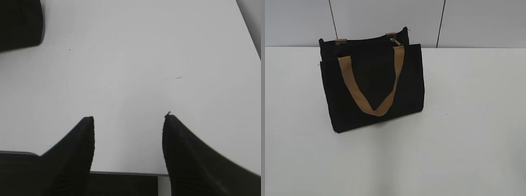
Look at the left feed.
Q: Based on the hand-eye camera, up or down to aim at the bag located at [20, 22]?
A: Up in the wrist-cam view.
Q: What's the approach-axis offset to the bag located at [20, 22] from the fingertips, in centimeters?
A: 31.2 centimeters more.
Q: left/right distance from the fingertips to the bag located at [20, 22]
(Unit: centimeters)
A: For the bag located at [20, 22]: 20.3 centimeters left.
